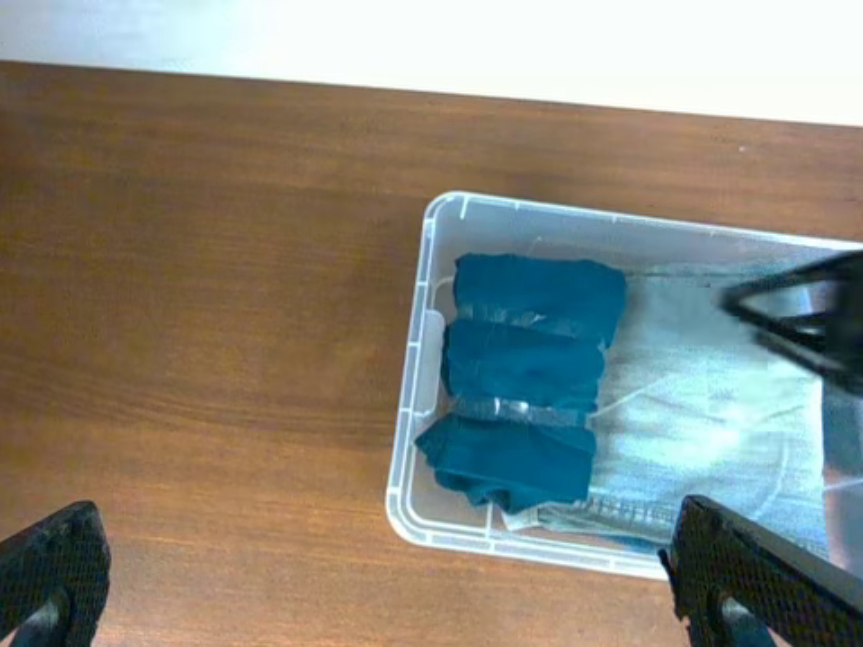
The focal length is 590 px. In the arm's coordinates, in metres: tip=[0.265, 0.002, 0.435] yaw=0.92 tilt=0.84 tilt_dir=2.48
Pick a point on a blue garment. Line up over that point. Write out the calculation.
Blue garment: at (520, 466)
Going straight down, the gripper lands at: (386, 552)
Offset right in the picture ≈ 0.097 m
Offset up in the picture ≈ 0.060 m
Picture right, in the arm's axes = (cos(yaw), sin(yaw)) = (cos(0.92), sin(0.92)) = (0.606, 0.796)
Picture up, in the arm's axes = (-sin(yaw), cos(yaw)) = (-0.796, 0.606)
Move = offset right × picture right + offset up × picture up = 0.097 × (0.606, 0.796) + 0.060 × (-0.796, 0.606) = (0.011, 0.114) m
Target = tip + move = (0.265, 0.002) + (0.011, 0.114) = (0.276, 0.116) m
Length of the move = √(0.011² + 0.114²) = 0.115 m
Already lined up (within 0.02 m)? 0.115 ≥ 0.02, so no
